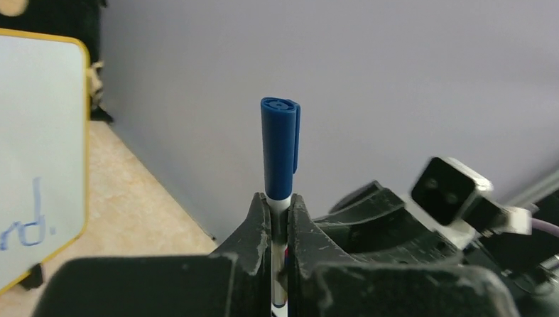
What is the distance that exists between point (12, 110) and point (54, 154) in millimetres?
79

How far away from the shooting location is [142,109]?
0.782 m

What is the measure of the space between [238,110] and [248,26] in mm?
192

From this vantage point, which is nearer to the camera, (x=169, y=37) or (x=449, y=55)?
(x=449, y=55)

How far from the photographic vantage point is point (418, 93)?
0.674 meters

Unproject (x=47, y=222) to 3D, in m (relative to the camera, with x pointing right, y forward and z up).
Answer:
(-0.292, 0.382, -0.080)

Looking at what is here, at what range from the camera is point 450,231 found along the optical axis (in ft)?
0.741

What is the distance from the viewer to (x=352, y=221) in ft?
0.678

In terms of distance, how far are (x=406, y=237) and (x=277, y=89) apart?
1.836 ft

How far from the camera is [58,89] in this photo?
357mm

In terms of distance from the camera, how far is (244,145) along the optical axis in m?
0.760

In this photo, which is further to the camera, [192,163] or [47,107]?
[192,163]

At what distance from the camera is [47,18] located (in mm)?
470

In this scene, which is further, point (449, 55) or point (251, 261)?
point (449, 55)

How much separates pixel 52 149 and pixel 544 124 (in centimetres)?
89.2

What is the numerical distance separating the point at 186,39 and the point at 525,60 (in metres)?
0.743

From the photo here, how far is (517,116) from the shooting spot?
2.144 ft

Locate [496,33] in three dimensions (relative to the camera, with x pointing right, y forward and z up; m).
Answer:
(0.449, 0.626, 0.257)

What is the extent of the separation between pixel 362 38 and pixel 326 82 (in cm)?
12.0

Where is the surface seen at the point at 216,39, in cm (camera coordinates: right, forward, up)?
(-14.8, 71.8, 27.8)

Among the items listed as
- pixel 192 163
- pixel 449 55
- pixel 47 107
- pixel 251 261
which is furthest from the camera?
pixel 192 163

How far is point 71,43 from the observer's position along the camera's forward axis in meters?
0.362

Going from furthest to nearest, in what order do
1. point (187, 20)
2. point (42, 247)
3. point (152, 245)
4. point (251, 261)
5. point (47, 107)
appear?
point (187, 20) > point (152, 245) > point (42, 247) > point (47, 107) > point (251, 261)
